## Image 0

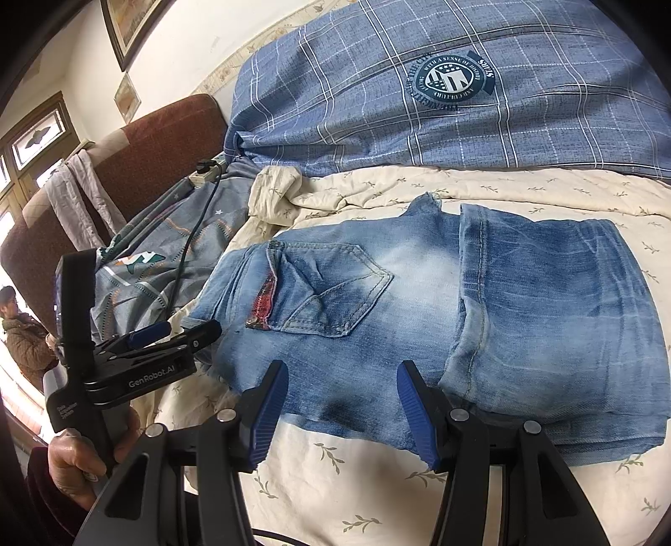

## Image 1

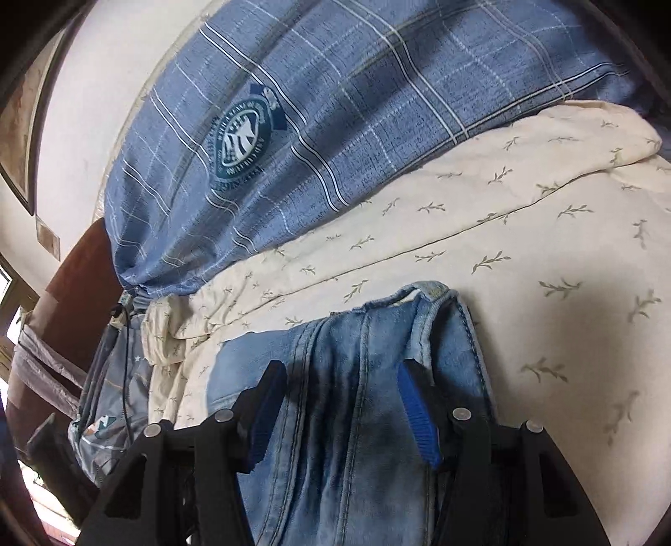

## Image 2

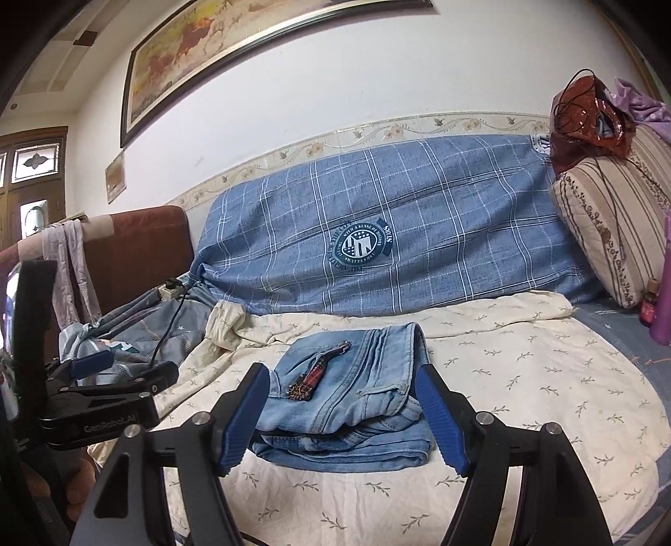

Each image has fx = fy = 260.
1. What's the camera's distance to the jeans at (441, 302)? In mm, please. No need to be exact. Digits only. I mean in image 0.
180
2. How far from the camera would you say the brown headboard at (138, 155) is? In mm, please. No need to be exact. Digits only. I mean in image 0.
552
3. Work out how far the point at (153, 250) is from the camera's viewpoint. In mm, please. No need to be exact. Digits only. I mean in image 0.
359
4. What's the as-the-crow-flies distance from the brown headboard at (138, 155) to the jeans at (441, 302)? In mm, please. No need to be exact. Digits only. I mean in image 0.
941
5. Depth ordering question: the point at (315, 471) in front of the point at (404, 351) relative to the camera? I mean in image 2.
yes
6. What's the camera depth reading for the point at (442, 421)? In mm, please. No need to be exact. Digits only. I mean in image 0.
74
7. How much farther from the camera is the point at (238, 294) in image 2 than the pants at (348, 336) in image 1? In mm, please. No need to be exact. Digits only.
533
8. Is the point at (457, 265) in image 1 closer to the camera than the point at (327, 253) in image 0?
yes
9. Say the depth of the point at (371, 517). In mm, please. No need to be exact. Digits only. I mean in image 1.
78
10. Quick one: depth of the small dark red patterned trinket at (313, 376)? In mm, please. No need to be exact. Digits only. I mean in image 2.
291
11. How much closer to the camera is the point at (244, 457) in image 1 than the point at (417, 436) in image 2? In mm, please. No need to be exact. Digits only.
149
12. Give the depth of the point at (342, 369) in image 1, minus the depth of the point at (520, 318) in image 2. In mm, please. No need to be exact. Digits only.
-243
